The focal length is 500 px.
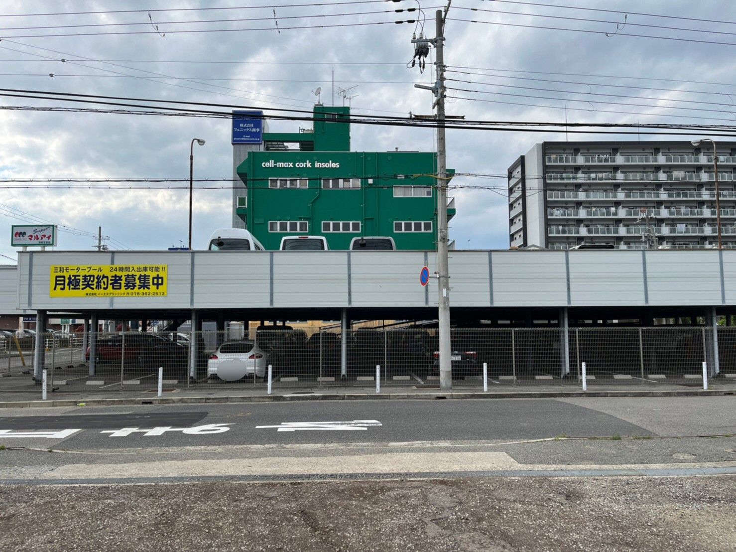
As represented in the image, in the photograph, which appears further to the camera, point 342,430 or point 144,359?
point 144,359

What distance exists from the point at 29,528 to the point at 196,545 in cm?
174

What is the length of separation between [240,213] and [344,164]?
889 cm

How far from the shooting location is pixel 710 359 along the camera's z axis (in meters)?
18.4

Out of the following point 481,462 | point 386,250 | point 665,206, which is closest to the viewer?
point 481,462

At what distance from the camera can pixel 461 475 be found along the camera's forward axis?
6.38m

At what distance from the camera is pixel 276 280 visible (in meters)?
18.0

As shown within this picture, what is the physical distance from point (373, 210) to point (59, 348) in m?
24.7

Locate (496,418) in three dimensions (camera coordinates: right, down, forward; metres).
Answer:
(2.69, 2.98, 10.55)

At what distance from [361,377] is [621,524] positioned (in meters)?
12.3

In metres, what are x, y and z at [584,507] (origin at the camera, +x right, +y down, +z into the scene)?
(2.21, 2.36, 5.15)

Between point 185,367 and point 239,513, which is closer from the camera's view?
point 239,513

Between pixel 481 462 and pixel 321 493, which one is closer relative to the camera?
pixel 321 493

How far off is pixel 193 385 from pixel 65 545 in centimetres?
1269

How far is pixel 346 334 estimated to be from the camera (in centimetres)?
1795

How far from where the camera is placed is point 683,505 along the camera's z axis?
206 inches

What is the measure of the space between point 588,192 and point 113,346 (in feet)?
207

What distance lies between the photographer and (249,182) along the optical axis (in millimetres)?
38844

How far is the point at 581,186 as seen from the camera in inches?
2655

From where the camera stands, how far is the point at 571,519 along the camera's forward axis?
4.84m

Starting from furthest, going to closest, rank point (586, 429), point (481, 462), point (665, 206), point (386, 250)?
point (665, 206) → point (386, 250) → point (586, 429) → point (481, 462)

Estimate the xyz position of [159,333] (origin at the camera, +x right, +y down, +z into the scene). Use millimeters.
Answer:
(-6529, 1786, 15820)

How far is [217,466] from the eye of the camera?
691cm
